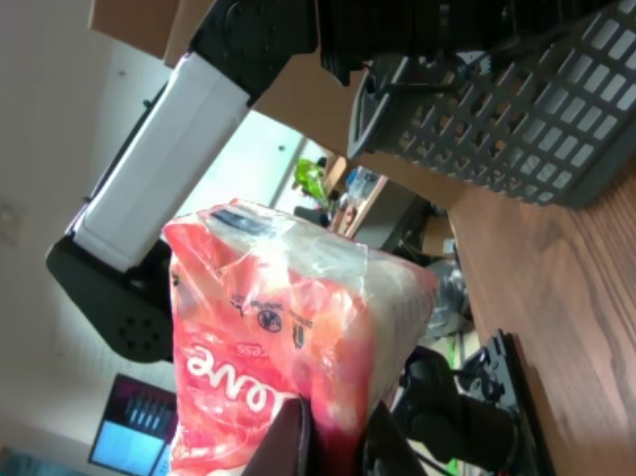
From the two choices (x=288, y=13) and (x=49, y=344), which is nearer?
(x=288, y=13)

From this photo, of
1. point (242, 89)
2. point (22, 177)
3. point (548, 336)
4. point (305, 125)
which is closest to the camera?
point (242, 89)

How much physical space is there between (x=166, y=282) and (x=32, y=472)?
4.385m

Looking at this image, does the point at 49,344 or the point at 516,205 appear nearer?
the point at 516,205

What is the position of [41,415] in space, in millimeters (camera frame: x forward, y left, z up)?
(3726, 1975, -1273)

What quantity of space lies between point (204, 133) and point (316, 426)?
0.294 m

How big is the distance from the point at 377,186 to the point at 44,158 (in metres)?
1.909

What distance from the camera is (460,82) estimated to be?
496 mm

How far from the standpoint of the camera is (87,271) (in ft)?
1.245

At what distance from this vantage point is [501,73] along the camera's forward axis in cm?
49.1

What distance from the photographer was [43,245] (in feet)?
10.155

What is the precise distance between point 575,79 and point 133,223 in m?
0.429

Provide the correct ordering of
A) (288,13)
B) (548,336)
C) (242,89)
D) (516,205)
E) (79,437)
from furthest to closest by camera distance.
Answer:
(79,437) > (516,205) > (548,336) > (242,89) > (288,13)

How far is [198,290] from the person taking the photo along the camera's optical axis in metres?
0.109

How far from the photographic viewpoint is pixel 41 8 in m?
2.493

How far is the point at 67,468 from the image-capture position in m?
3.980

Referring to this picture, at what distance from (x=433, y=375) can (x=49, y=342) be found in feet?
11.547

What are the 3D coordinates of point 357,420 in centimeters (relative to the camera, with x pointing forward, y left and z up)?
(7.9, -0.6, -2.8)

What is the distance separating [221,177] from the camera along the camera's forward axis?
283.6 cm

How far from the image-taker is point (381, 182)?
2.065 metres

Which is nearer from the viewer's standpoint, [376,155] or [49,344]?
[376,155]

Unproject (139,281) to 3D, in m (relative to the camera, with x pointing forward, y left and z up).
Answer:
(0.414, 0.142, -0.035)

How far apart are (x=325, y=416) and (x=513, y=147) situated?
0.517m
